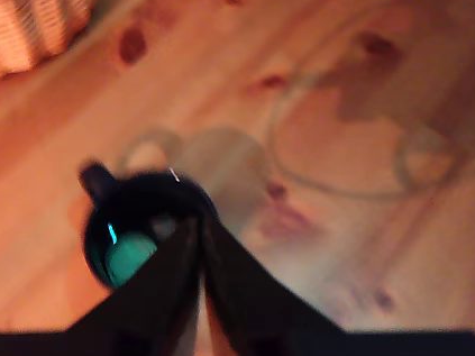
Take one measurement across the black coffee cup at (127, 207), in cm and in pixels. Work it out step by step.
Real size: about 7.0 cm
Opposite edges: (83, 240), (175, 173)
Apparent size = sqrt((175 - 83)^2 + (240 - 173)^2) = 114 px
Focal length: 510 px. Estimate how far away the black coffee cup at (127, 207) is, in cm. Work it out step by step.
Distance from the camera = focal length * real size / apparent size = 510 * 7.0 / 114 = 31.3 cm
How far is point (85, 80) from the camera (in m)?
0.466
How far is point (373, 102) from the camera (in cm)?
45.0
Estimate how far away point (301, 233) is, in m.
0.398
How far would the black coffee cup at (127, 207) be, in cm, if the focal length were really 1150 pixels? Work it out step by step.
Distance from the camera = focal length * real size / apparent size = 1150 * 7.0 / 114 = 70.6 cm
